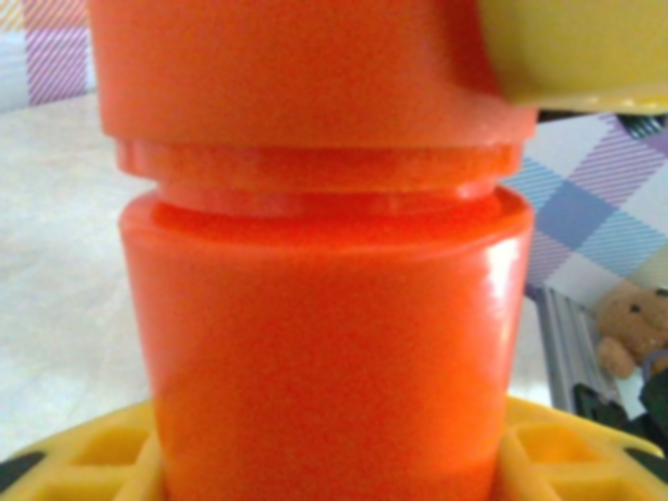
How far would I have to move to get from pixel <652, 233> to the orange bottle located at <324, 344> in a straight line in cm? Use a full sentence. The segment joining pixel <652, 233> and the orange bottle located at <324, 344> has a length of 74.0 cm.
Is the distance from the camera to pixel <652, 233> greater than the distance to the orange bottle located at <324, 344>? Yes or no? yes
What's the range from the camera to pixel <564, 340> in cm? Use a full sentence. Pixel <564, 340> appears at a camera distance of 58.3 cm.
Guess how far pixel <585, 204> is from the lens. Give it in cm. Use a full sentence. As far as I can tell, pixel <585, 204> is 61.4 cm from the camera.
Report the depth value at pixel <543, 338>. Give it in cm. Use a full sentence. Pixel <543, 338> appears at a camera distance of 58.5 cm.
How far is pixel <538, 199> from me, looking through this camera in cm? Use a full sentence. The range from the camera to pixel <538, 199> is 63.3 cm.
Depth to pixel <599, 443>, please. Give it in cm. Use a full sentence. Pixel <599, 443> is at a depth of 6.2 cm.
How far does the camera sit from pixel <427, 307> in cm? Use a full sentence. The camera sees pixel <427, 307> at a depth of 4.6 cm.
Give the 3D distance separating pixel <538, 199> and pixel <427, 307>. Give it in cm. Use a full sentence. Taking depth into account, pixel <538, 199> and pixel <427, 307> are 67.2 cm apart.
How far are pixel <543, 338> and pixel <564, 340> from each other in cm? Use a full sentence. Pixel <543, 338> and pixel <564, 340> are 2.9 cm apart.
